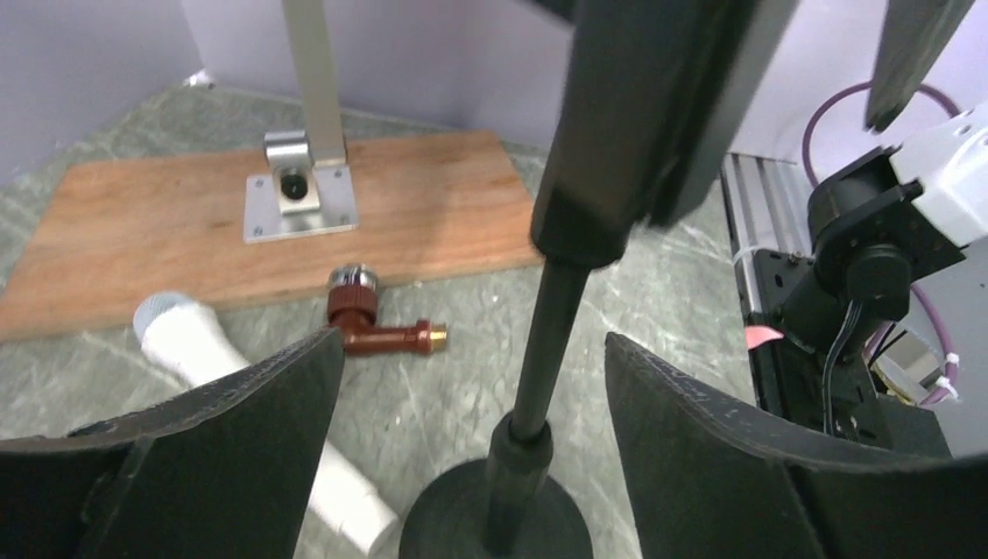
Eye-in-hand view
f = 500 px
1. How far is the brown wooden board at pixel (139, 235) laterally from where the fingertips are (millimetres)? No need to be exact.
302 millimetres left
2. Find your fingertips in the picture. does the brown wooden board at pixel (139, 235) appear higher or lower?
higher
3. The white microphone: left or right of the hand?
left
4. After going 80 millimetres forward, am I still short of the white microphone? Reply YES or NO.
YES
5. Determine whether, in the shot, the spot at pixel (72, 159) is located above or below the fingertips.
above
